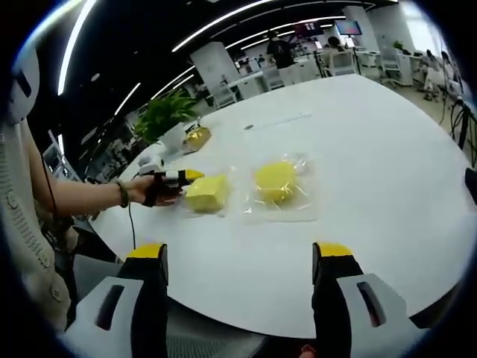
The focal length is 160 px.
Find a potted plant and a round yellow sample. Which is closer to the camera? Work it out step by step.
Potted plant: at (165, 115), depth ≈ 70.3 cm
Round yellow sample: at (276, 179), depth ≈ 26.8 cm
Comparison: 26.8 < 70.3
Closer to the camera: round yellow sample
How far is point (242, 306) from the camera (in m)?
0.161
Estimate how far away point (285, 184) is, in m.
0.251
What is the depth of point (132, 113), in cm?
441.2
